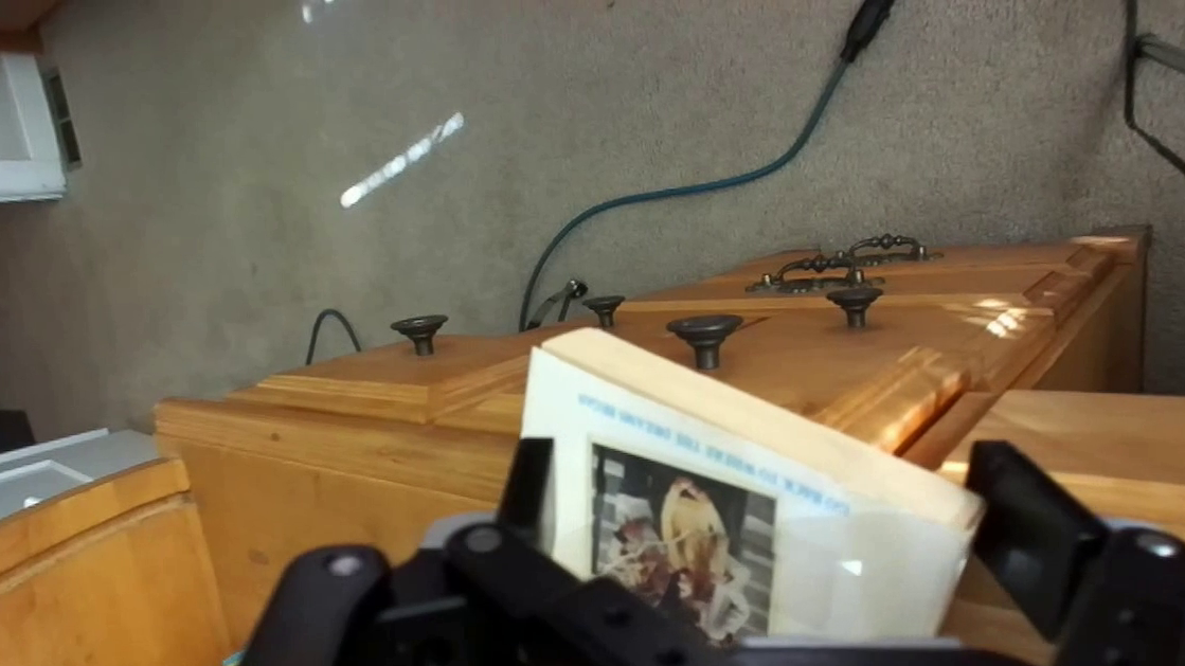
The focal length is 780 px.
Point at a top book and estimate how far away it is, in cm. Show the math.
Pixel: (770, 527)
Edge pixels: (522, 428), (945, 610)
Apparent size = sqrt((945 - 522)^2 + (610 - 428)^2) = 460 px
Physical size ≈ 10.1 cm
Depth = focal length * physical size / apparent size = 780 * 10.1 / 460 = 17.1 cm
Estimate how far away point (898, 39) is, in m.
0.85
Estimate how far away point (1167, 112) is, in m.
0.72
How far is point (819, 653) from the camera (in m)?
0.10
